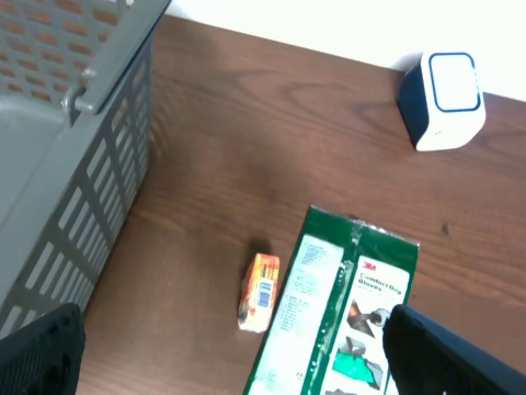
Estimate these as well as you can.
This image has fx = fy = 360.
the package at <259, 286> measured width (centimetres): 3
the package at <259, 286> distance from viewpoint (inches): 14
